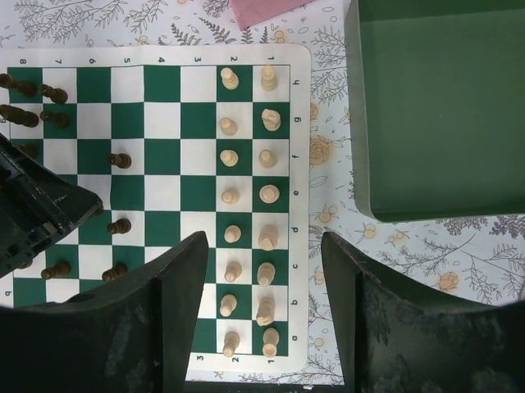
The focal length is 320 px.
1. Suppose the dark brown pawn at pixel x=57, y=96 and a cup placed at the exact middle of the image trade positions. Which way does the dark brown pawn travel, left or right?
right
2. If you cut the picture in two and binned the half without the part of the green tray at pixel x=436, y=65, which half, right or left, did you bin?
left
